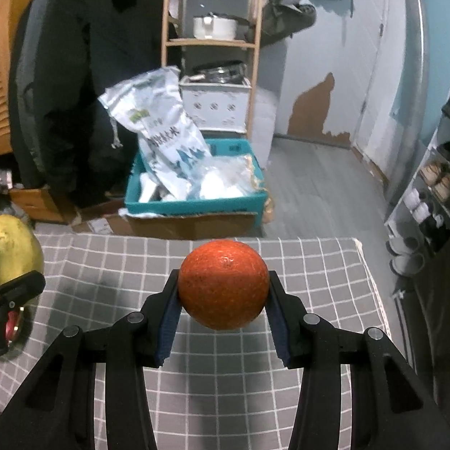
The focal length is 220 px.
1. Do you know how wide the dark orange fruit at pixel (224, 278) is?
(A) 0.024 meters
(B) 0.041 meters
B
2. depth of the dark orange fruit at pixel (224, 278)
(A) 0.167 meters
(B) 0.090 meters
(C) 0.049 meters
B
